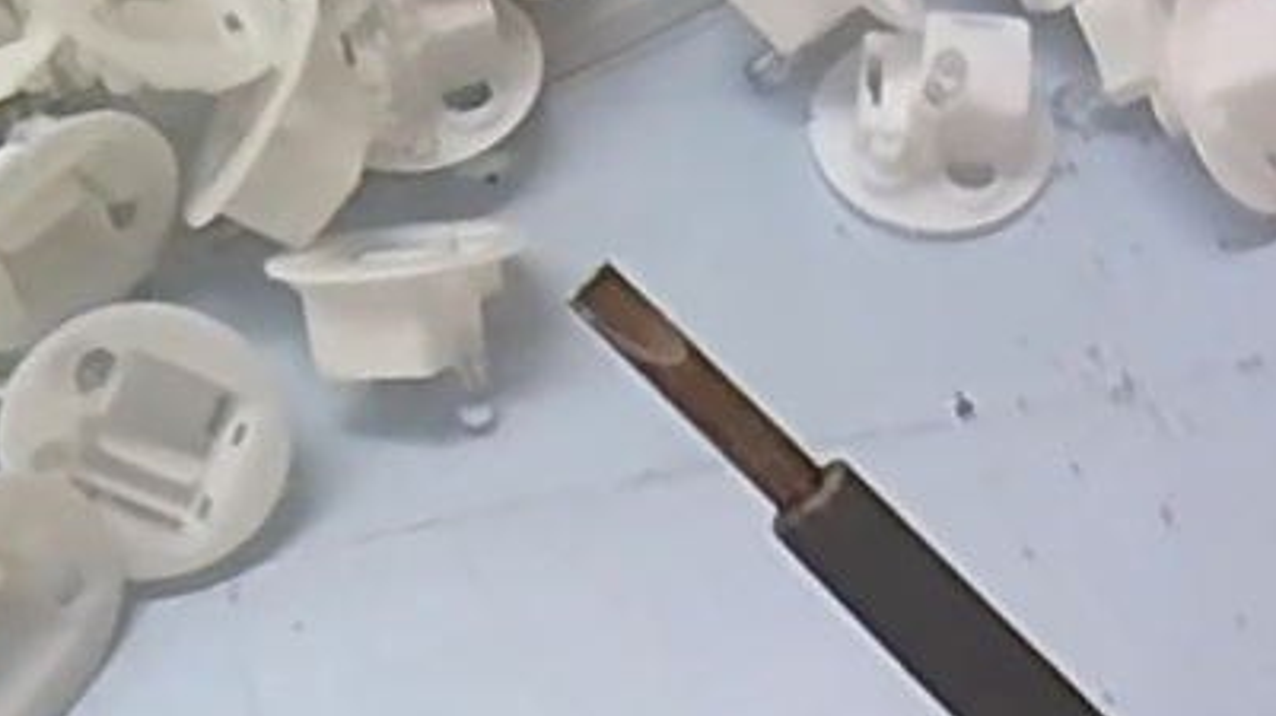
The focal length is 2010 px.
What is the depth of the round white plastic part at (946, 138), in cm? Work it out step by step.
Opposite edges: (807, 129), (1054, 129)
True size ≈ 3.3 cm
Apparent size = 1054 − 807 = 247 px
Depth = focal length × true size ÷ apparent size = 2010 × 3.3 ÷ 247 = 26.9 cm
